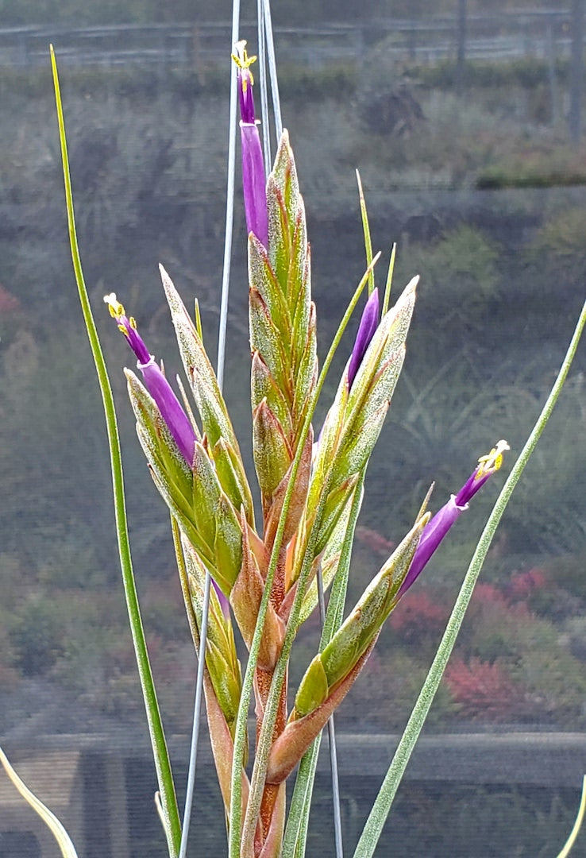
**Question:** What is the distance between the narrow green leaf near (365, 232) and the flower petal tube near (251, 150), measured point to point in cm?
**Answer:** 3.5 cm

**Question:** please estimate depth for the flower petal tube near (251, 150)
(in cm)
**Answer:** 22.8 cm

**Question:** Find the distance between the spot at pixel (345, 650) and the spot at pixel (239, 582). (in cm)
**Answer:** 2.4 cm

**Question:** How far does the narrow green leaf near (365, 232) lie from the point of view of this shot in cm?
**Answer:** 25.1 cm

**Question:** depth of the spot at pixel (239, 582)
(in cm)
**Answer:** 22.5 cm

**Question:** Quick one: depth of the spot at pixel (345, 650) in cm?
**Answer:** 22.0 cm

